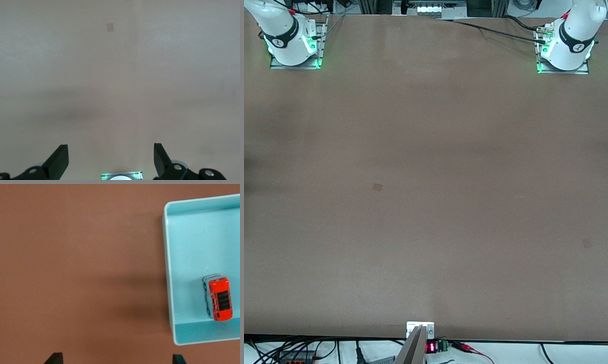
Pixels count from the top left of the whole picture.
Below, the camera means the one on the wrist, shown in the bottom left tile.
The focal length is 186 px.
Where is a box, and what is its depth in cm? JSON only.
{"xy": [171, 295], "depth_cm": 42.1}
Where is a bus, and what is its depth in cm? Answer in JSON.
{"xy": [220, 299], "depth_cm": 46.6}
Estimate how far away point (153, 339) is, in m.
0.55
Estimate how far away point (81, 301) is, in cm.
52.4
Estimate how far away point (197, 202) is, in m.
0.39
